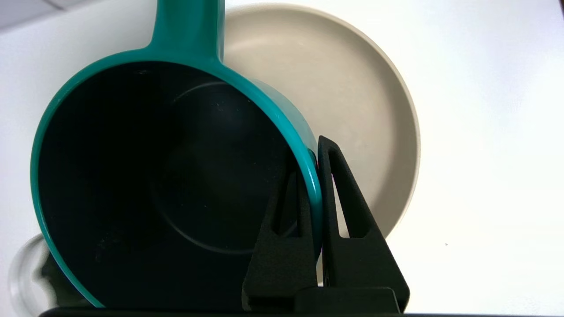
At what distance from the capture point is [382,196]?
240 millimetres

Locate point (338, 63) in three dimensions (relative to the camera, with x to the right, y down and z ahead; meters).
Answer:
(0.046, -0.084, 0.242)

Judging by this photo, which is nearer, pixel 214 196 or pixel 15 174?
pixel 214 196

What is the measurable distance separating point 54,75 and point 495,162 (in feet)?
1.296

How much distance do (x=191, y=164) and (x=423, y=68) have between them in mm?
218

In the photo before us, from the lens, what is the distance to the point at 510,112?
0.255 metres

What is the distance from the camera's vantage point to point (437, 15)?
0.252 meters

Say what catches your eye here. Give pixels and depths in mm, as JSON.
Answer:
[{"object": "saucepan", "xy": [167, 175], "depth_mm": 142}, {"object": "plate", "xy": [352, 101], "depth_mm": 245}]

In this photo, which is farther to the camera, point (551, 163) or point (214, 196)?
point (551, 163)

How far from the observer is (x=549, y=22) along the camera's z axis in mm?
254

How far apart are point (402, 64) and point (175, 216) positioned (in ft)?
0.733

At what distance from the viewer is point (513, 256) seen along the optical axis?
259mm

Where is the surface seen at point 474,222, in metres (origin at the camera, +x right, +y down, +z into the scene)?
(0.172, 0.054, 0.257)

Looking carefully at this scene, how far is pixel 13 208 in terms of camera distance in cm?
24.8

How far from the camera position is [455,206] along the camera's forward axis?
256 mm

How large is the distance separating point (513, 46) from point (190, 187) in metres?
0.299

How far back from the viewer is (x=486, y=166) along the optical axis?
256 millimetres
